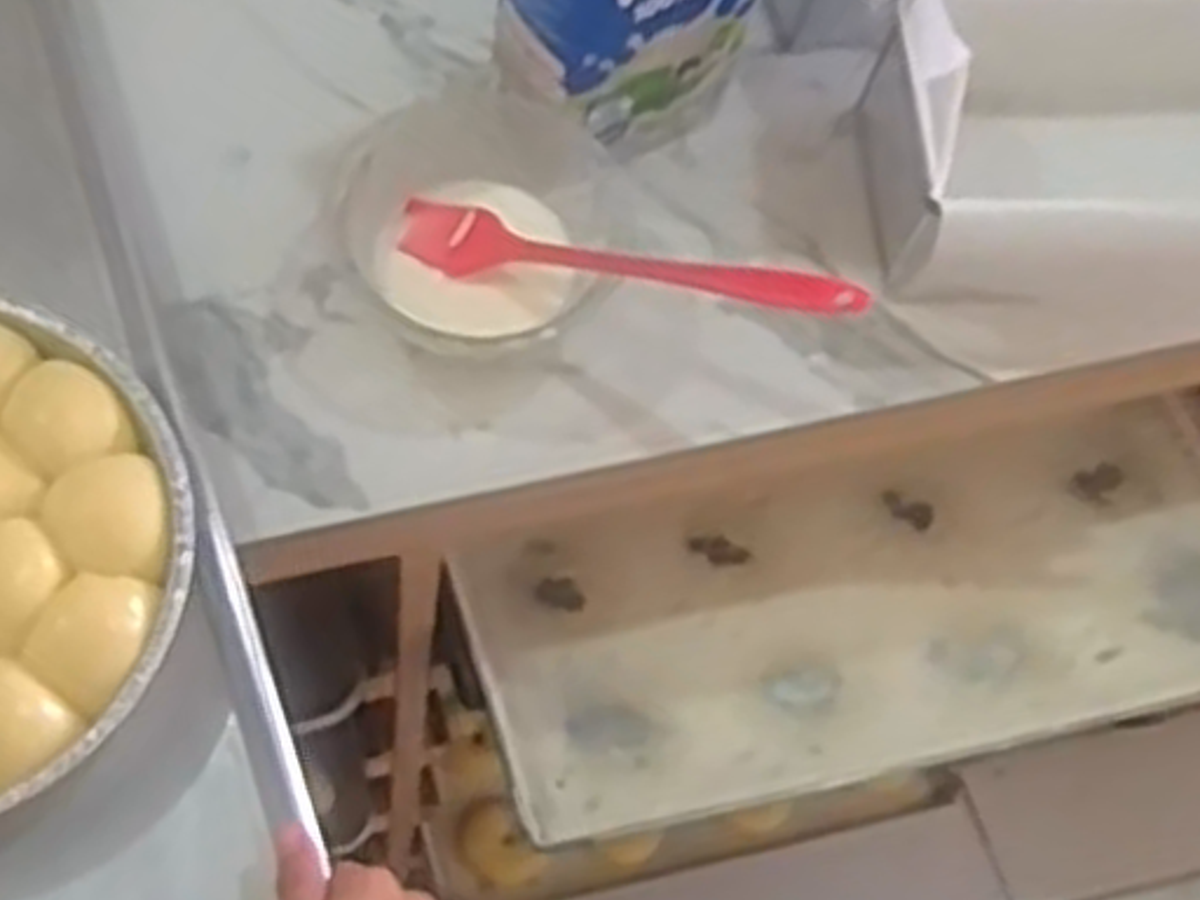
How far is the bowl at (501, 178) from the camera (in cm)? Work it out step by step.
Edges: (468, 78), (468, 352)
Physical size across the view ≈ 11.5 cm
Apparent size = 352 - 78 = 274 px
Focal length ≈ 1580 px
Depth = focal length × physical size / apparent size = 1580 × 11.5 / 274 = 66.3 cm
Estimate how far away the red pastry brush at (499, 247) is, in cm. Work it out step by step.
Edges: (398, 232), (867, 309)
Physical size across the view ≈ 19.1 cm
Apparent size = √((867 - 398)² + (309 - 232)²) = 475 px
Depth = focal length × physical size / apparent size = 1580 × 19.1 / 475 = 63.5 cm
